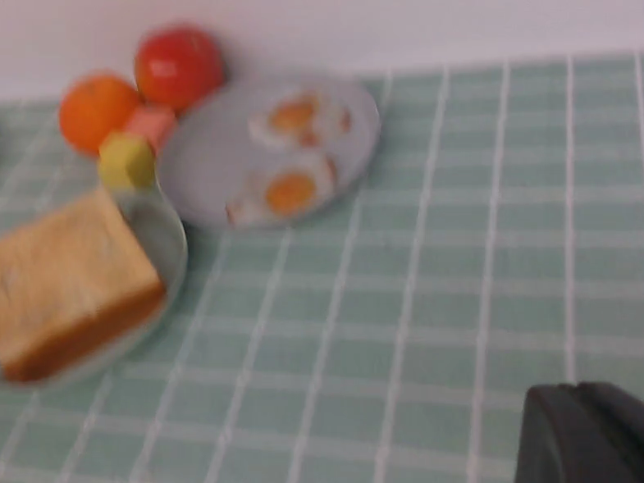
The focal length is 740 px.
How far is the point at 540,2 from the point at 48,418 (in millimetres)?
474

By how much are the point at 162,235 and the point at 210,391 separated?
0.152 metres

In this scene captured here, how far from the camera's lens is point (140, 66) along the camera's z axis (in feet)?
2.115

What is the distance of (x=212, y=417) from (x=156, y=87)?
0.315m

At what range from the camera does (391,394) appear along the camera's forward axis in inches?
17.28

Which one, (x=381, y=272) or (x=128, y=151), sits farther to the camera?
(x=128, y=151)

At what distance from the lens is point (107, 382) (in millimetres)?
493

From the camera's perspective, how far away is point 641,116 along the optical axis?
0.551m

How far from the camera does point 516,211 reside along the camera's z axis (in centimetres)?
51.6

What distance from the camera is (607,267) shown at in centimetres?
46.7

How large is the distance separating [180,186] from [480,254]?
247mm

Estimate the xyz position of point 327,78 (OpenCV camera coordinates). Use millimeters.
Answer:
(5, -140, 645)

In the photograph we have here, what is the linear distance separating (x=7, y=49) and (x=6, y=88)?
5.7cm

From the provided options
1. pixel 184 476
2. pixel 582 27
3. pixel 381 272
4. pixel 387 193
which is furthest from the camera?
pixel 582 27

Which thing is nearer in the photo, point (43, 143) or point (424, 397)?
point (424, 397)

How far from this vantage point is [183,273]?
0.529 meters

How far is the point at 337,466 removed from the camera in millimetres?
415

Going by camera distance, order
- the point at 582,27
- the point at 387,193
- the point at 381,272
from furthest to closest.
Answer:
1. the point at 582,27
2. the point at 387,193
3. the point at 381,272

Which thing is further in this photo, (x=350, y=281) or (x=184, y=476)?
(x=350, y=281)

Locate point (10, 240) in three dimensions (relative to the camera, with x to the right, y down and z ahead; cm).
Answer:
(-23.2, -0.1, 54.3)

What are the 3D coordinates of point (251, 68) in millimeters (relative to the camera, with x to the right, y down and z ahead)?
(-66, -162, 698)

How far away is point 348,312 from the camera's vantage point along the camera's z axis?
488mm

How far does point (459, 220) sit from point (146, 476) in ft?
0.874
